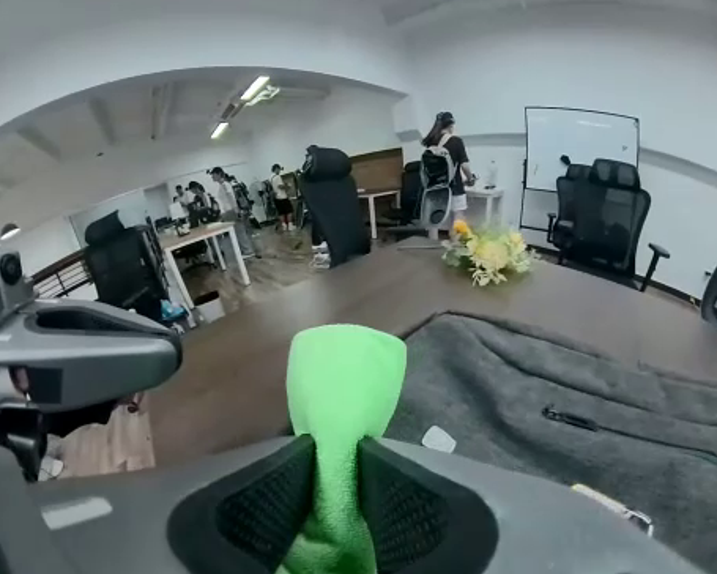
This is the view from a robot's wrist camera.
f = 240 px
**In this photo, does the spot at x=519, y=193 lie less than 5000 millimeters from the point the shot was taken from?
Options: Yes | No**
Yes

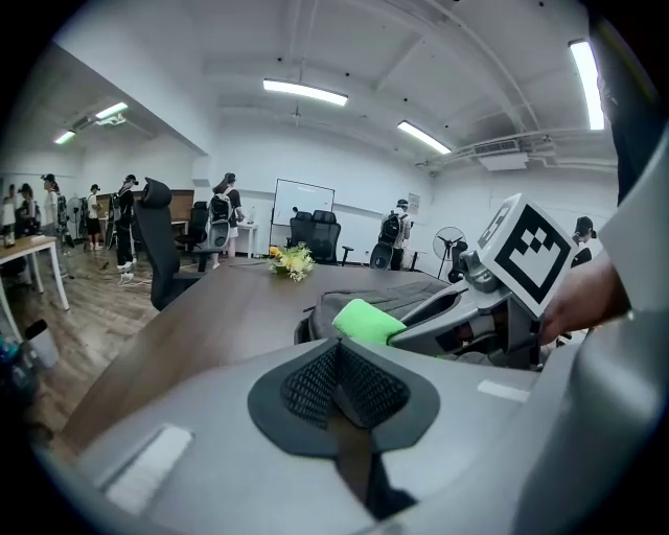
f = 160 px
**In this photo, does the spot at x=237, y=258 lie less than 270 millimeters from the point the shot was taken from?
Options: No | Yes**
No

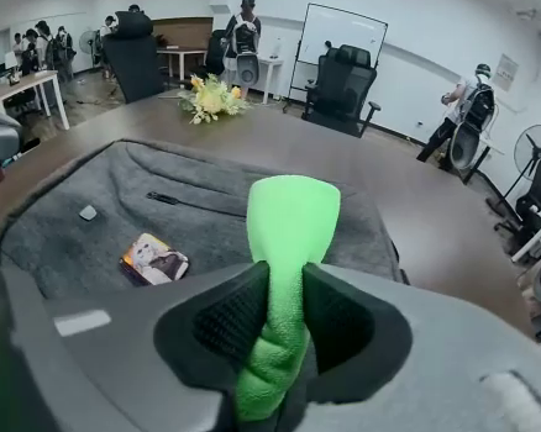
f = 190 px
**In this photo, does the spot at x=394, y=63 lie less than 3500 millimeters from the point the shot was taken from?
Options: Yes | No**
Yes

